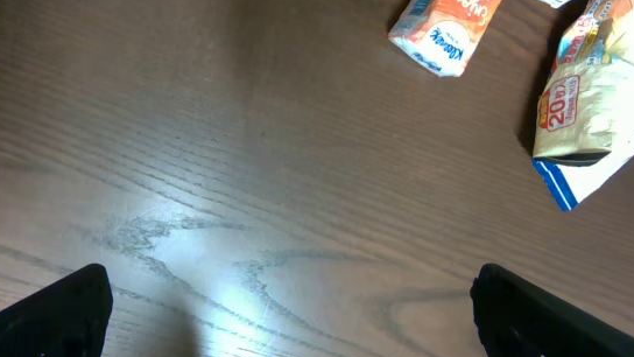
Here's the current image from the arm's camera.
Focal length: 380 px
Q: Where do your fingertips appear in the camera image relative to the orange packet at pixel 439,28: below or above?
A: Below
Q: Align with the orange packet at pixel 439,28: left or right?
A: Right
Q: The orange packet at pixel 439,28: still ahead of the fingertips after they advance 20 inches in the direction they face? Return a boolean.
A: False
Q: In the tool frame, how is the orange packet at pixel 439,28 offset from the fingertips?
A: Right by 3.9 inches, up by 1.4 inches, forward by 7.2 inches
